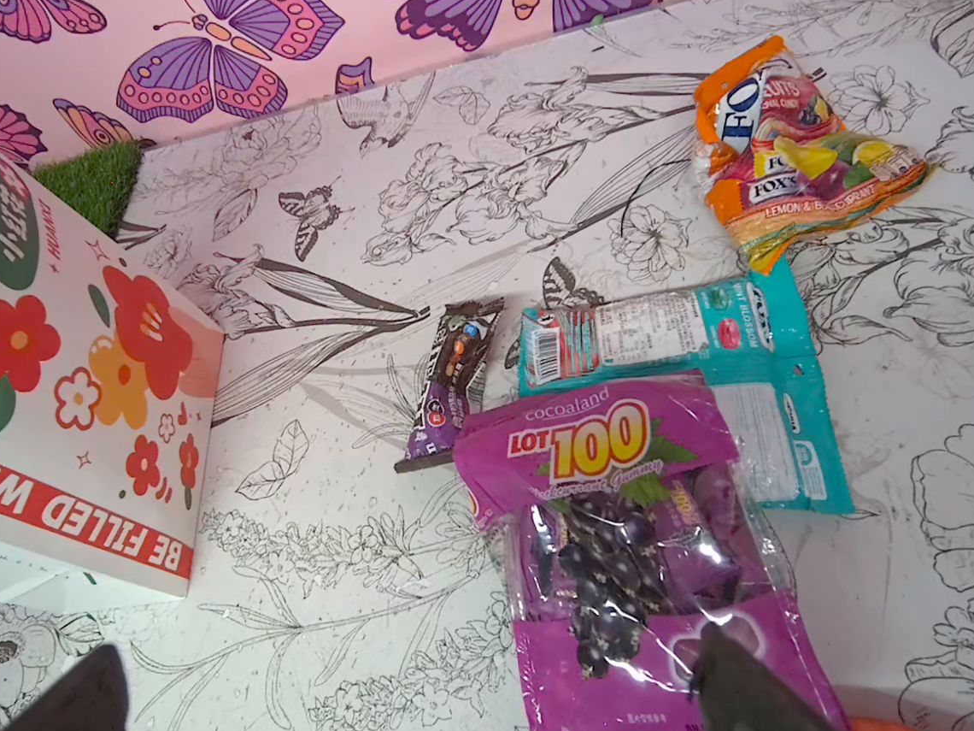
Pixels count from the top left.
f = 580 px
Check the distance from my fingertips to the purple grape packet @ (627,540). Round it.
around 18 centimeters
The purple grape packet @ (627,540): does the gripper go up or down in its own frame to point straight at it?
down
